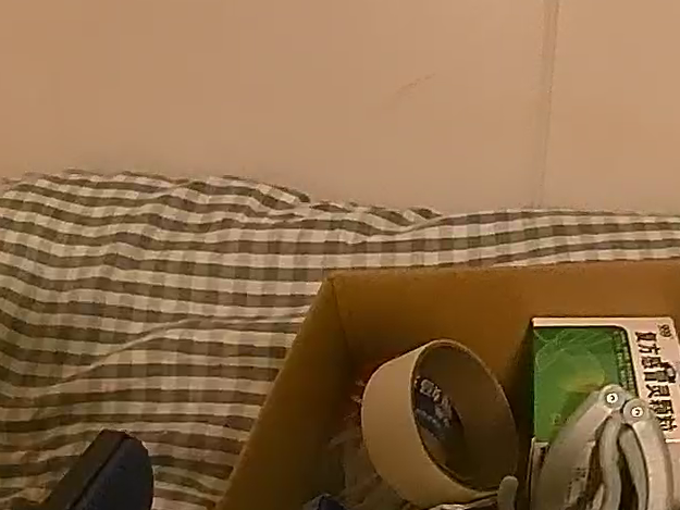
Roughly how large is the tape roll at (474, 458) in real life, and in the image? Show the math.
Physical span ≈ 7.0 cm
Edge pixels: (410, 353), (463, 502)
Span in pixels = √((463 - 410)² + (502 - 353)²) = 158 px
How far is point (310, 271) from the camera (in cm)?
44.7
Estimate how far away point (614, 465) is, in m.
0.258
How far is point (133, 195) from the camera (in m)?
0.469
